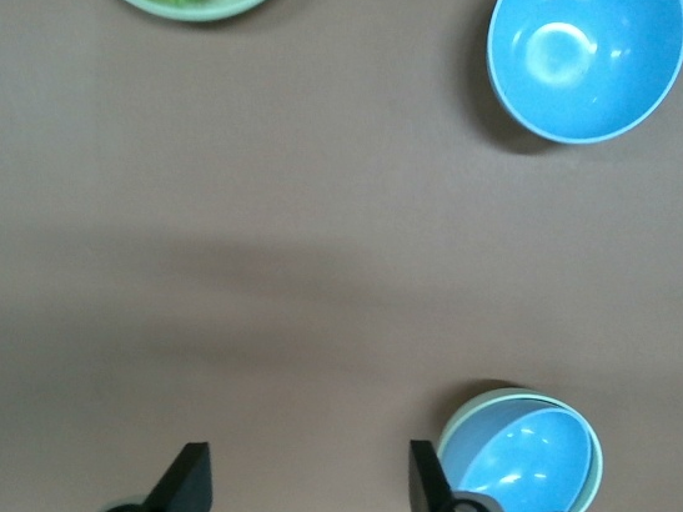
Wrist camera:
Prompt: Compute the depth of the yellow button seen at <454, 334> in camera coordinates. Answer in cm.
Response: I don't see the yellow button anywhere in the frame.

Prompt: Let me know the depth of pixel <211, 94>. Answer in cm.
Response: 39 cm

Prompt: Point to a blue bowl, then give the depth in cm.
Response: <525, 466>, 40 cm

